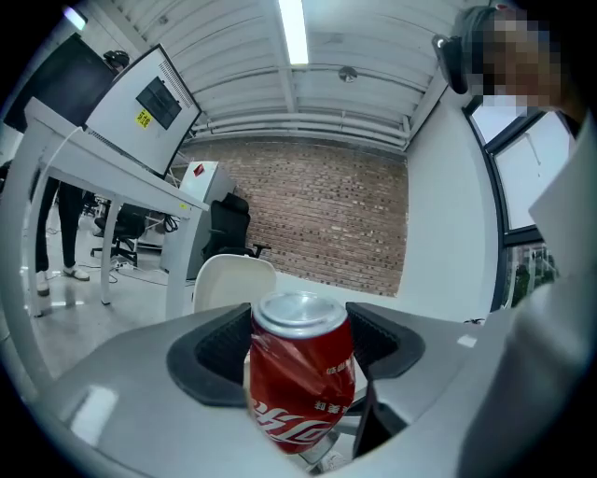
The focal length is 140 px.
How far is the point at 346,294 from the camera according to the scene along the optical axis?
166.2cm

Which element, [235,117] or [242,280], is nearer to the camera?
[242,280]

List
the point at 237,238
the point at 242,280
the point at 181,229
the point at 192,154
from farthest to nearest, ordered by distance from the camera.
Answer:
1. the point at 192,154
2. the point at 237,238
3. the point at 181,229
4. the point at 242,280

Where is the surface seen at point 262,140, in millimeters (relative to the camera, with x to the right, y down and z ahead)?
(-617, -1714, 2187)

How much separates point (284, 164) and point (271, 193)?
0.52 m

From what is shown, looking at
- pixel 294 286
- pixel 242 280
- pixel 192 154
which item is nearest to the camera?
pixel 242 280

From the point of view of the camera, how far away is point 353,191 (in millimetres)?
1843

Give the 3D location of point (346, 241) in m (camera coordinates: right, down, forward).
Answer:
(0.640, 0.062, 1.765)

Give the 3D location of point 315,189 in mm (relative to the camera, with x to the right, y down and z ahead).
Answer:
(261, -657, 1915)

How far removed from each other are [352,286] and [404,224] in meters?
1.13

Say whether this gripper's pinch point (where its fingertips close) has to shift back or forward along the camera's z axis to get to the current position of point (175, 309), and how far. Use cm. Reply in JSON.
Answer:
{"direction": "forward", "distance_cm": 28.8}

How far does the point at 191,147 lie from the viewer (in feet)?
8.12

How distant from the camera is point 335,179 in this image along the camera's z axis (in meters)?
1.90

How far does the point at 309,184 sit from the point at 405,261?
5.613 ft

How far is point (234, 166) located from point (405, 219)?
2.82m

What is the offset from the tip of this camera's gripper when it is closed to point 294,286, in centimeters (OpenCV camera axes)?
(-4.6, 58.7, 164.2)

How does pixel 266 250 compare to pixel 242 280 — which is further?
pixel 266 250

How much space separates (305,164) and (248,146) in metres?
1.16

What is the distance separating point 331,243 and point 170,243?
207.9cm

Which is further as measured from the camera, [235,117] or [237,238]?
[235,117]

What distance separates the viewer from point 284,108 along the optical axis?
1.88 metres

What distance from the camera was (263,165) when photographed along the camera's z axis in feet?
6.86

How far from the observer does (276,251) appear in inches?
73.17

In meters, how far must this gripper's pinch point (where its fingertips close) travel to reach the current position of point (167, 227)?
0.82

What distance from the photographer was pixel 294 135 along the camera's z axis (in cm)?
207.7

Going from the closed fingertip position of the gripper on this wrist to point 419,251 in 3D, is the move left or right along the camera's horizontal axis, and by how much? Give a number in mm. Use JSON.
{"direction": "right", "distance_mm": 1439}

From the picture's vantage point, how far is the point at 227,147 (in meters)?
2.29
